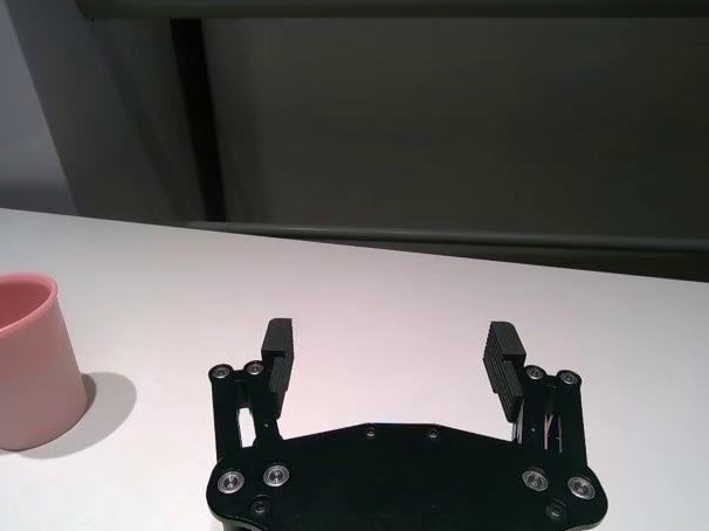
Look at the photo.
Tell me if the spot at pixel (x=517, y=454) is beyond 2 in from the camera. yes
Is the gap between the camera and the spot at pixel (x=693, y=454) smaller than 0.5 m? yes
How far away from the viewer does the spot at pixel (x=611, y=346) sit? 332 mm
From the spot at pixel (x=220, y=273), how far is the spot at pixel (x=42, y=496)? 229 mm
